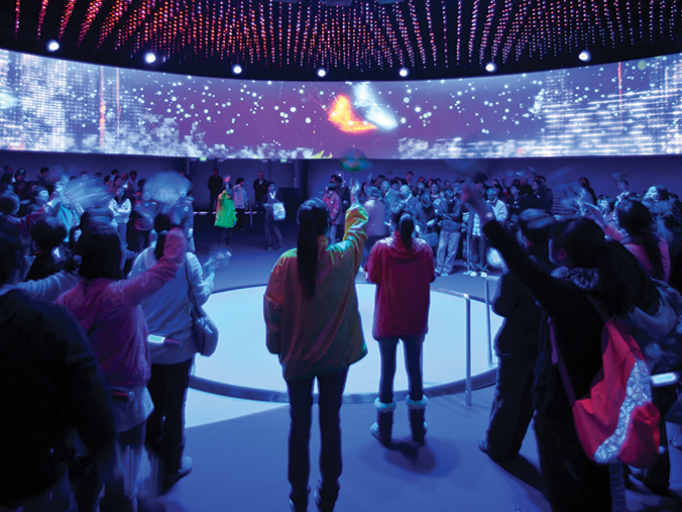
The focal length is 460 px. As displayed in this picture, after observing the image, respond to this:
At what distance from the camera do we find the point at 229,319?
597 centimetres

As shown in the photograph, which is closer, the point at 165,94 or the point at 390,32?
the point at 390,32

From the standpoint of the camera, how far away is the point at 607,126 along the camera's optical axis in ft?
38.4

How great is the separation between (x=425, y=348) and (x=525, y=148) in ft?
31.8

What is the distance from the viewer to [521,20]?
366 inches

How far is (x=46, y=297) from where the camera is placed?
2071 mm

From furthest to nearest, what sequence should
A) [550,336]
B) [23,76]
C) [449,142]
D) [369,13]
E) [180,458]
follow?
1. [449,142]
2. [23,76]
3. [369,13]
4. [180,458]
5. [550,336]

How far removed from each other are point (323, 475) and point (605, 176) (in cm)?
1351

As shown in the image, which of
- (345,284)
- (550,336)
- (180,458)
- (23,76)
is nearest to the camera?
(550,336)

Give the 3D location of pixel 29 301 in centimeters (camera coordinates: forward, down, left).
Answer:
(121, 12, 82)

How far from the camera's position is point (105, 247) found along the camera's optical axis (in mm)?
1880

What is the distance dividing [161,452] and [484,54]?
12210 millimetres

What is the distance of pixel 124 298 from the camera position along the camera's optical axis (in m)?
1.89

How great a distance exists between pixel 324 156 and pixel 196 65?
176 inches

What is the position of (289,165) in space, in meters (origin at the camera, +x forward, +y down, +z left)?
(17.16, -3.38, 1.94)

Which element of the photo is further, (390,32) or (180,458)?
(390,32)

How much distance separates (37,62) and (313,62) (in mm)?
6760

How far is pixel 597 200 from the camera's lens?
1093 centimetres

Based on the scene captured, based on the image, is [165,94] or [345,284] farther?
[165,94]

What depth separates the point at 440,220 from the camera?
32.9 ft

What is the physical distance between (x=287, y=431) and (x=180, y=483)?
84cm

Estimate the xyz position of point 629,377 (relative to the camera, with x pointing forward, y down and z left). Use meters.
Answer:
(1.60, 0.41, -0.99)

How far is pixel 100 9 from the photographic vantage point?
877cm
